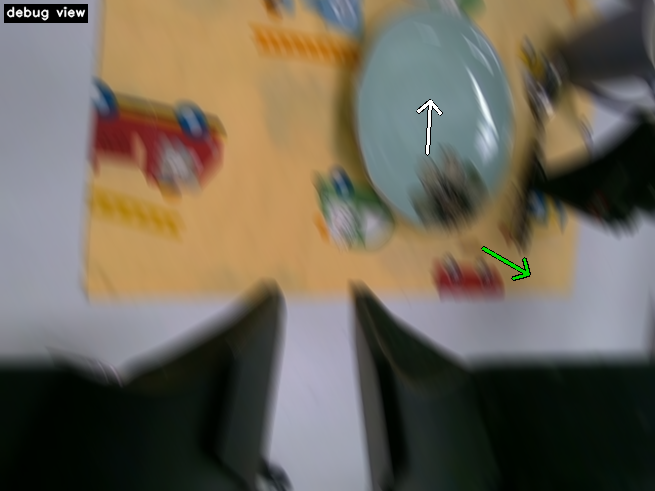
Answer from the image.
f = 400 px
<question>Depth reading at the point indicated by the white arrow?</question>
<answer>36.8 centimeters</answer>
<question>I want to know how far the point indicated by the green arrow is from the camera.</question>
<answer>48.6 centimeters</answer>
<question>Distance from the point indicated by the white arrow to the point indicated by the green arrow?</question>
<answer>25.3 centimeters</answer>
